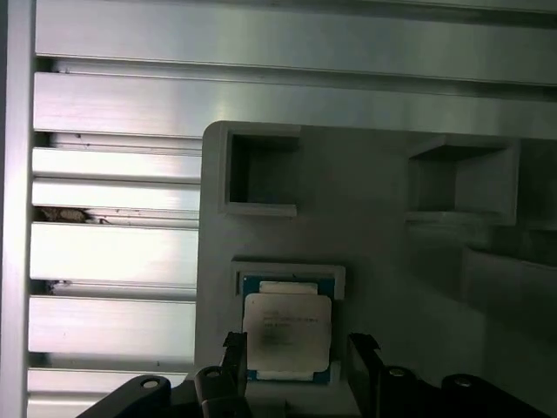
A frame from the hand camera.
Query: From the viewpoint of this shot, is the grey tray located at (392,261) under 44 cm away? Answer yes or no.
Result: yes
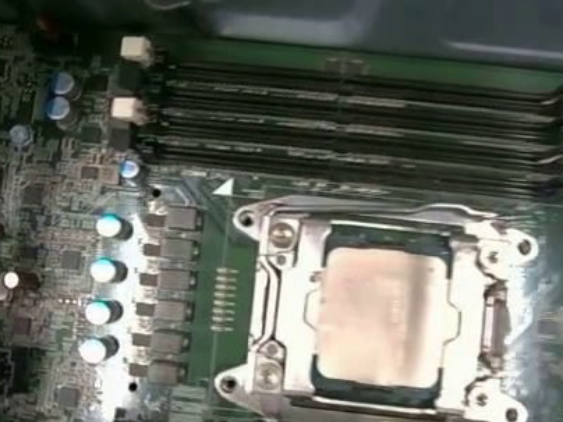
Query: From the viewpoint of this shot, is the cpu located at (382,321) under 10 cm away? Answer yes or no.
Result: no
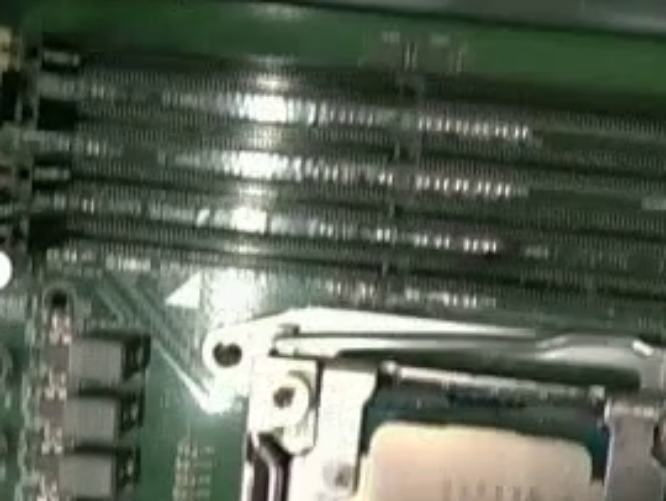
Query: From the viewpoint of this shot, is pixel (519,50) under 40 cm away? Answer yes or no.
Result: yes
